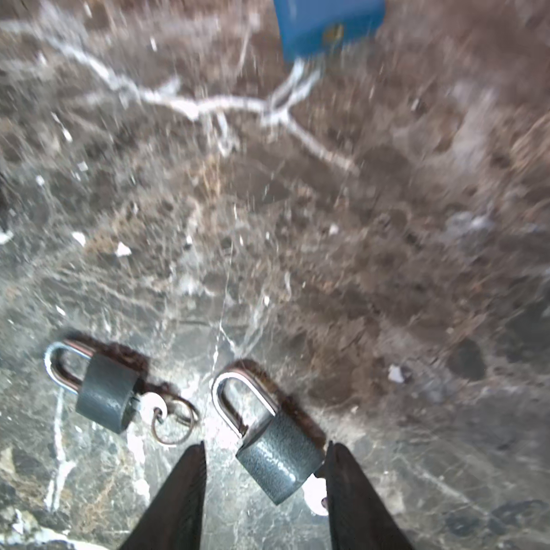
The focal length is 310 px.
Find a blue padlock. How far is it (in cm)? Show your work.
Position in the image: (317, 24)
Opposite edges: (279, 30), (376, 30)
Size in pixels = 376 - 279 = 97 px
Real size ≈ 4.3 cm
Distance = focal length * real size / size in pixels = 310 * 4.3 / 97 = 13.7 cm
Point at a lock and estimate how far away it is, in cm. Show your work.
Position in the image: (280, 457)
Opposite edges: (239, 448), (282, 410)
Size in pixels = sqrt((282 - 239)^2 + (448 - 410)^2) = 57 px
Real size ≈ 2.7 cm
Distance = focal length * real size / size in pixels = 310 * 2.7 / 57 = 14.7 cm
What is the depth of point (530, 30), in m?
0.13
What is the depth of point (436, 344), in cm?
13.7
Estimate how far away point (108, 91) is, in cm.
16.8
